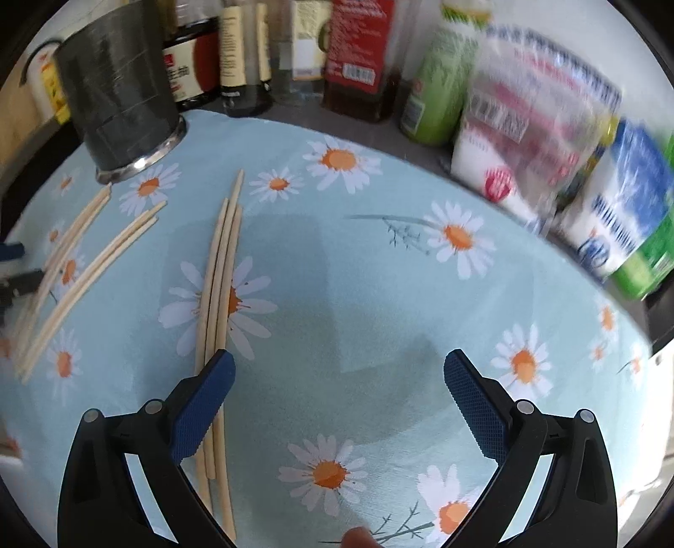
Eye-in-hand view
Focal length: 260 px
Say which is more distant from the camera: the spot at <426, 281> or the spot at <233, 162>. the spot at <233, 162>
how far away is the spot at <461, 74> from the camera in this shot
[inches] 5.7 inches
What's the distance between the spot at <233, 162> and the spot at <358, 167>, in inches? 3.9 inches
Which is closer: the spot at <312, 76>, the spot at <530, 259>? the spot at <530, 259>
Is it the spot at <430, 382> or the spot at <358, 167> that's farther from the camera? the spot at <358, 167>
